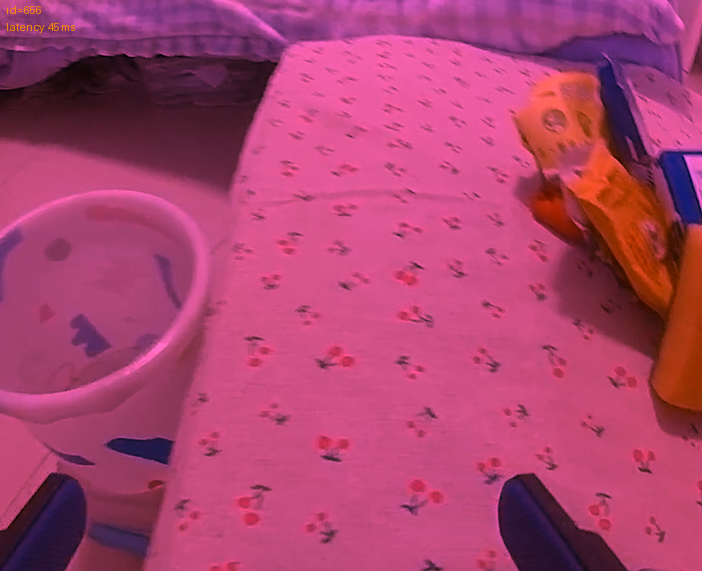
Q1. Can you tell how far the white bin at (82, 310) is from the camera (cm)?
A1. 39.3

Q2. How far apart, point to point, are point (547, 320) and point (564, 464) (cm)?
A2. 8.2

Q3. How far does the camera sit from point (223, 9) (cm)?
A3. 62.8

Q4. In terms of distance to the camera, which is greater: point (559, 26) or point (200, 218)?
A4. point (200, 218)

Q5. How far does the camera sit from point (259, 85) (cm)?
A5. 103.6

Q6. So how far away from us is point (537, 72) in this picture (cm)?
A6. 48.2

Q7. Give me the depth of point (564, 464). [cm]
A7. 19.5

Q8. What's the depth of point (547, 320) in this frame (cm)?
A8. 25.1

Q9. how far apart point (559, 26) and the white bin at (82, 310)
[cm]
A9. 57.3

